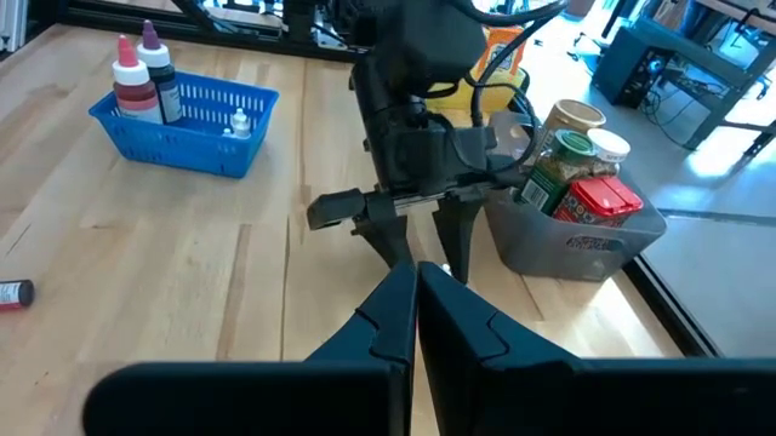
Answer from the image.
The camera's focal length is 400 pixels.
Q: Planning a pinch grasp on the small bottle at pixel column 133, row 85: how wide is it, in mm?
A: Approximately 32 mm
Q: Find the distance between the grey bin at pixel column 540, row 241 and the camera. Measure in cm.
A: Approximately 36.1 cm
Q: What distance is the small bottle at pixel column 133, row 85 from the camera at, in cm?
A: Approximately 35.8 cm
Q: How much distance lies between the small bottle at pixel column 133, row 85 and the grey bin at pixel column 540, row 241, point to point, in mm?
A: Approximately 398 mm
